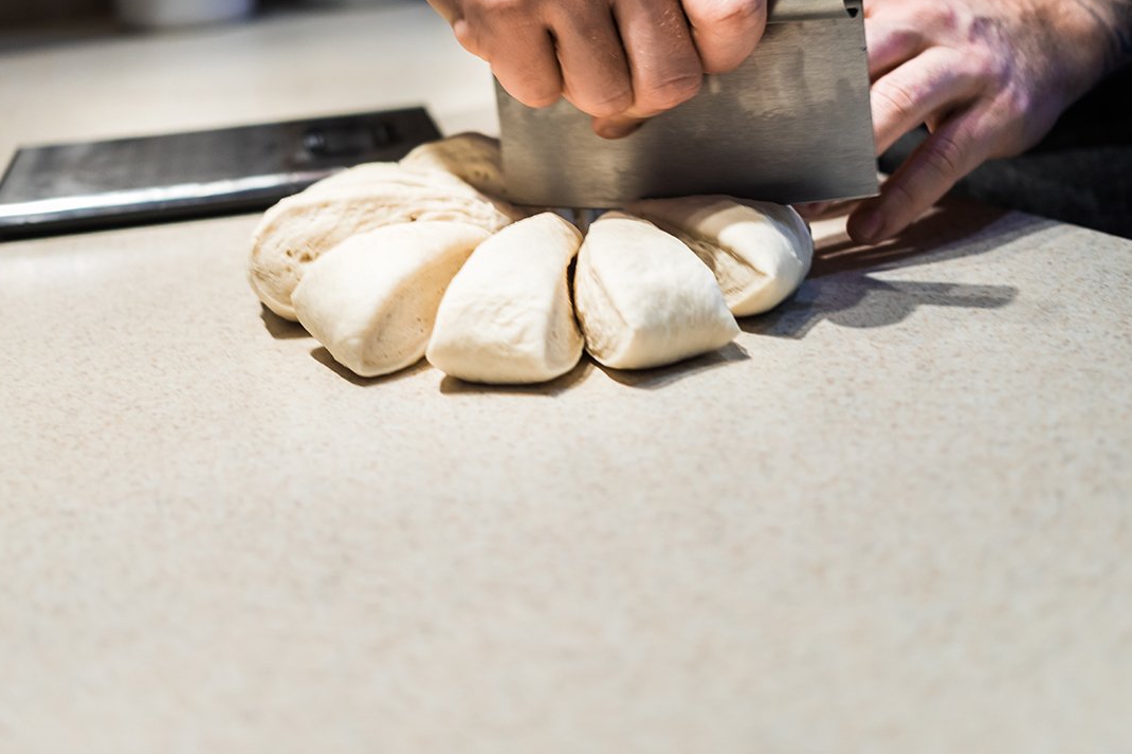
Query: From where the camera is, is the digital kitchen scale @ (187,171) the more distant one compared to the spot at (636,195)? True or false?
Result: true
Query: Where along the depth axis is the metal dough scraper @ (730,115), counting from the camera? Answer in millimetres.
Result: ~748 mm
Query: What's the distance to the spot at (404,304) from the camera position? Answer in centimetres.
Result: ~70 cm
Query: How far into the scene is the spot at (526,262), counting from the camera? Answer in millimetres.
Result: ~691 mm
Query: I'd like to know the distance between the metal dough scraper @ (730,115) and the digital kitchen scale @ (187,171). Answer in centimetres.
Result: ~29 cm
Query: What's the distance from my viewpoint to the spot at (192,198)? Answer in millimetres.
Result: ~881 mm
